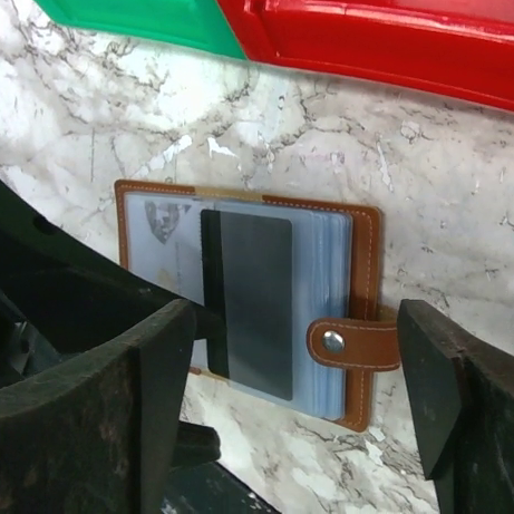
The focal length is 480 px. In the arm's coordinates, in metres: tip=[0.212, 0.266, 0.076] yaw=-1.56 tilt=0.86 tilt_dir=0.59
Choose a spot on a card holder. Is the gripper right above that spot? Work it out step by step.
Card holder: pixel (352, 343)
Spot straight below the gripper: (378, 271)
Error right in the picture ≈ -0.002 m
Error up in the picture ≈ -0.026 m
Picture right, in the arm's axes = (cos(yaw), sin(yaw)) = (cos(-1.56), sin(-1.56)) = (0.011, -1.000)
Picture up, in the arm's axes = (-sin(yaw), cos(yaw)) = (1.000, 0.011)
Move = error right × picture right + error up × picture up = -0.002 × (0.011, -1.000) + (-0.026) × (1.000, 0.011) = (-0.026, 0.002) m
New position = tip + move = (0.212, 0.266) + (-0.026, 0.002) = (0.186, 0.268) m
Distance to move = √((-0.026)² + 0.002²) = 0.026 m
Lined up (within 0.02 m)? 0.026 ≥ 0.02, so no
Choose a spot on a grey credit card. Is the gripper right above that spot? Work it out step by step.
Grey credit card: pixel (244, 240)
Spot straight below the gripper: (378, 271)
Error right in the picture ≈ -0.061 m
Error up in the picture ≈ 0.010 m
Picture right, in the arm's axes = (cos(yaw), sin(yaw)) = (cos(-1.56), sin(-1.56)) = (0.011, -1.000)
Picture up, in the arm's axes = (-sin(yaw), cos(yaw)) = (1.000, 0.011)
Move = error right × picture right + error up × picture up = -0.061 × (0.011, -1.000) + 0.010 × (1.000, 0.011) = (0.009, 0.061) m
New position = tip + move = (0.212, 0.266) + (0.009, 0.061) = (0.221, 0.327) m
Distance to move = √(0.009² + 0.061²) = 0.062 m
Lined up (within 0.02 m)? 0.062 ≥ 0.02, so no
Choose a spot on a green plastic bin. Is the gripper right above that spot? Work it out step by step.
Green plastic bin: pixel (159, 9)
Spot straight below the gripper: (378, 271)
Error right in the picture ≈ -0.074 m
Error up in the picture ≈ 0.102 m
Picture right, in the arm's axes = (cos(yaw), sin(yaw)) = (cos(-1.56), sin(-1.56)) = (0.011, -1.000)
Picture up, in the arm's axes = (-sin(yaw), cos(yaw)) = (1.000, 0.011)
Move = error right × picture right + error up × picture up = -0.074 × (0.011, -1.000) + 0.102 × (1.000, 0.011) = (0.101, 0.075) m
New position = tip + move = (0.212, 0.266) + (0.101, 0.075) = (0.313, 0.341) m
Distance to move = √(0.101² + 0.075²) = 0.126 m
Lined up (within 0.02 m)? 0.126 ≥ 0.02, so no
